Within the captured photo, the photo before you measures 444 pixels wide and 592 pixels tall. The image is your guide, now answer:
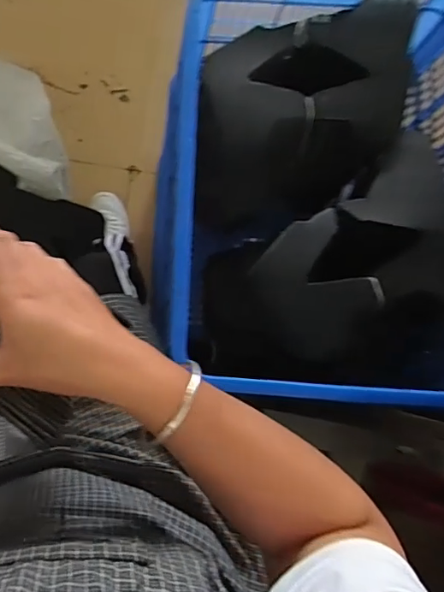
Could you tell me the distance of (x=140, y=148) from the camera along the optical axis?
122.6cm

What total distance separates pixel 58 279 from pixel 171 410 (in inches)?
4.42

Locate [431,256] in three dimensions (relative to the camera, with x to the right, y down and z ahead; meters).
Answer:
(0.243, -0.044, 0.680)

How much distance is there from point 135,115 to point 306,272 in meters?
0.798

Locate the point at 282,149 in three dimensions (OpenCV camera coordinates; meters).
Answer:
(0.069, -0.190, 0.699)

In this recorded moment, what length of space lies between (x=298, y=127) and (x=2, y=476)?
562 mm

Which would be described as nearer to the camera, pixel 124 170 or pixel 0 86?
pixel 0 86

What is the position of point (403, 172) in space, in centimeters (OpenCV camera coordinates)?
(22.2, -15.6, 72.3)

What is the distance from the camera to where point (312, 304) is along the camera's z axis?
2.123 ft

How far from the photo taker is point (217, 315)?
2.594 feet

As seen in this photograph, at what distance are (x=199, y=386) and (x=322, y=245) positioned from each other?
1.235ft

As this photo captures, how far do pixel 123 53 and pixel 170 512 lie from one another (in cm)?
173.3

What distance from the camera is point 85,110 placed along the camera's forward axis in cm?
120.6

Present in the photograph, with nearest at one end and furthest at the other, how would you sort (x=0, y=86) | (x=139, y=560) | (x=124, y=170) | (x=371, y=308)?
(x=139, y=560) < (x=371, y=308) < (x=0, y=86) < (x=124, y=170)

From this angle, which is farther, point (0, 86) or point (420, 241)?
point (0, 86)

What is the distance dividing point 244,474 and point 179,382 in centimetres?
8.2

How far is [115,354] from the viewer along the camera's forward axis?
29.1 cm

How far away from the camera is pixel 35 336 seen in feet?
0.913

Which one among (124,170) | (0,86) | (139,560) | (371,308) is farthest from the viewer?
(124,170)

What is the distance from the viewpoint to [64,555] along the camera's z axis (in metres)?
0.244

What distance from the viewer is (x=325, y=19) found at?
82.6cm

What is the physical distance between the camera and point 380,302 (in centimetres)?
65.3
